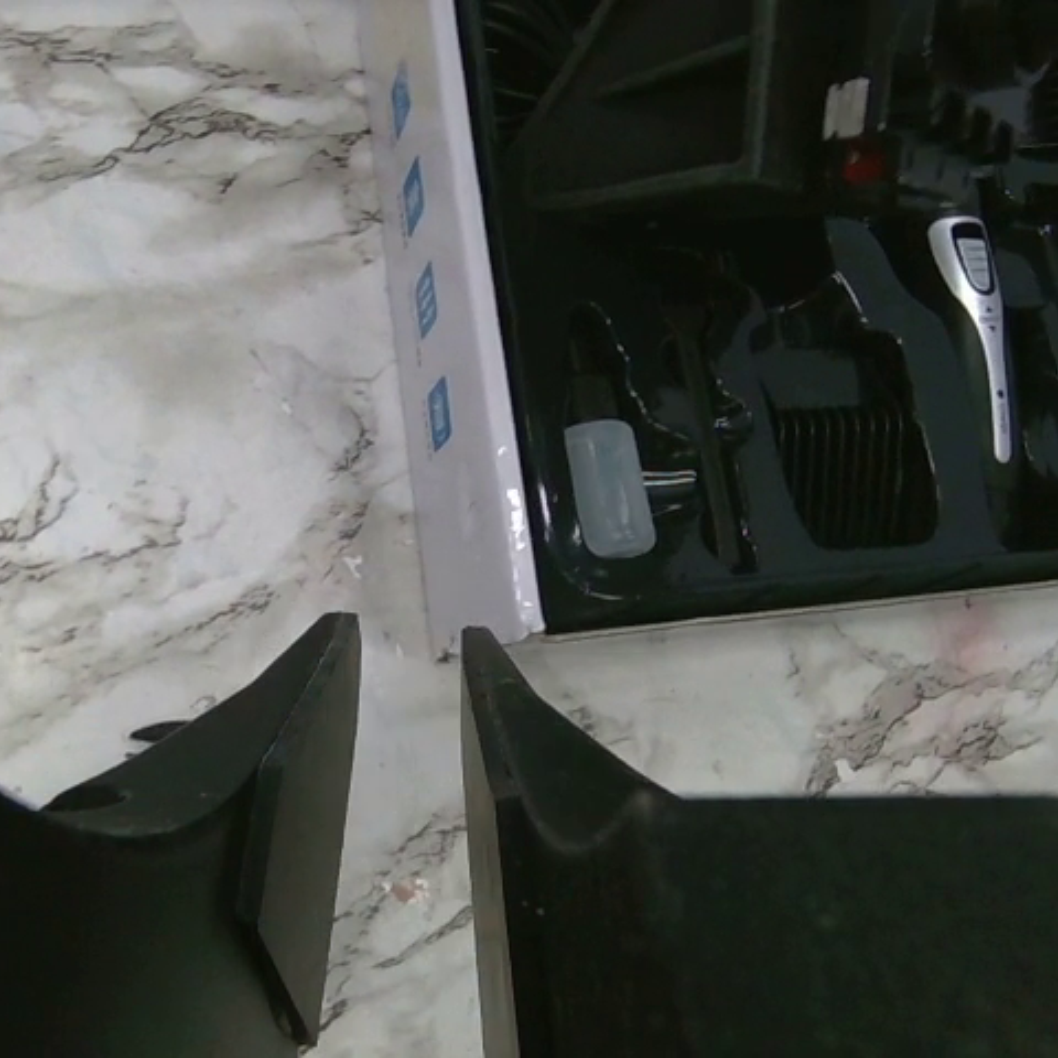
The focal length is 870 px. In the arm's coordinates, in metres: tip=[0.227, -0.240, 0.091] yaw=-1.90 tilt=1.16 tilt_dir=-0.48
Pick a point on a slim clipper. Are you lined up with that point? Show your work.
Slim clipper: at (979, 298)
Going straight down, the gripper lands at: (313, 688)
Error right in the image ~ 0.186 m
Error up in the image ~ 0.115 m
Image right, in the arm's axes = (cos(yaw), sin(yaw)) = (cos(-1.90), sin(-1.90)) = (-0.323, -0.946)
Image up, in the arm's axes = (-sin(yaw), cos(yaw)) = (0.946, -0.323)
Move = error right * image right + error up * image up = 0.186 * (-0.323, -0.946) + 0.115 * (0.946, -0.323) = (0.049, -0.213) m
New position = tip + move = (0.227, -0.240) + (0.049, -0.213) = (0.276, -0.453) m
Distance to move = sqrt(0.049**2 + (-0.213)**2) = 0.219 m
Lined up (within 0.02 m)? 0.219 >= 0.02, so no
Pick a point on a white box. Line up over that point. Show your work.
White box: at (444, 397)
Going straight down, the gripper lands at: (313, 688)
Error right in the image ~ 0.023 m
Error up in the image ~ 0.067 m
Image right, in the arm's axes = (cos(yaw), sin(yaw)) = (cos(-1.90), sin(-1.90)) = (-0.323, -0.946)
Image up, in the arm's axes = (-sin(yaw), cos(yaw)) = (0.946, -0.323)
Move = error right * image right + error up * image up = 0.023 * (-0.323, -0.946) + 0.067 * (0.946, -0.323) = (0.056, -0.043) m
New position = tip + move = (0.227, -0.240) + (0.056, -0.043) = (0.283, -0.283) m
Distance to move = sqrt(0.056**2 + (-0.043)**2) = 0.071 m
Lined up before the move (within 0.02 m)? 0.071 >= 0.02, so no
